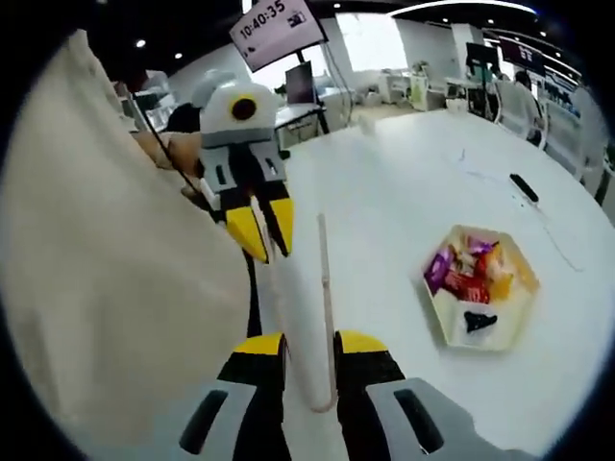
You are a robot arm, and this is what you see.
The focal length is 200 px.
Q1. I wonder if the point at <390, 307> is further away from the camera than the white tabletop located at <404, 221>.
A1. No.

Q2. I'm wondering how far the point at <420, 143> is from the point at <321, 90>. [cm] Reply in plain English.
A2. The real-world distance between the point at <321, 90> and the point at <420, 143> is approximately 217.4cm.

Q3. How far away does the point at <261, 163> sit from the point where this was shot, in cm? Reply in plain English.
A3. In camera coordinates, the point at <261, 163> has a depth of 18.5cm.

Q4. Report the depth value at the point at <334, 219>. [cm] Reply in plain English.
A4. Relative to the camera, the point at <334, 219> sits at a depth of 41.2cm.

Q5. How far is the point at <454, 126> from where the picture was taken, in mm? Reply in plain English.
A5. The point at <454, 126> lies at roughly 610mm from the camera.

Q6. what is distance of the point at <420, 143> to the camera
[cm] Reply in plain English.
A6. The camera sees the point at <420, 143> at a depth of 55.1cm.

